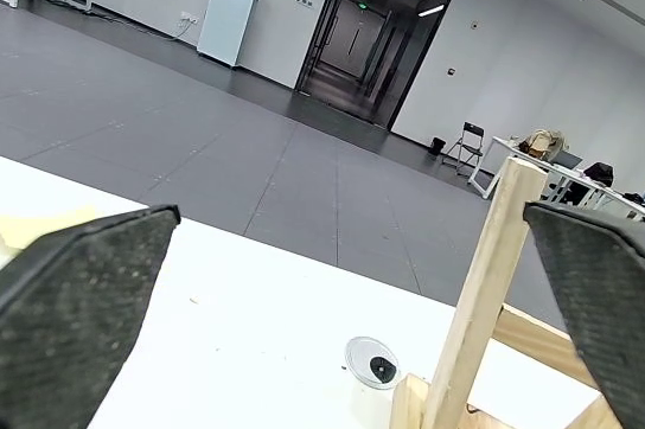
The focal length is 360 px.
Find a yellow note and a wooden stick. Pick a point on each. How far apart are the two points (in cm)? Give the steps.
Yellow note: pixel (19, 231), depth ~ 30.5 cm
Wooden stick: pixel (491, 285), depth ~ 20.2 cm
Difference across the image ~ 37.0 cm
Depth difference = 30.5 - 20.2 = 10.3 cm
Distance = sqrt(difference across the image**2 + depth difference**2) = sqrt(37.0**2 + 10.3**2) = 38.4 cm
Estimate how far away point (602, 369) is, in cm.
6.8
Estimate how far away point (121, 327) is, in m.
0.075
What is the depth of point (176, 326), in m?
0.297
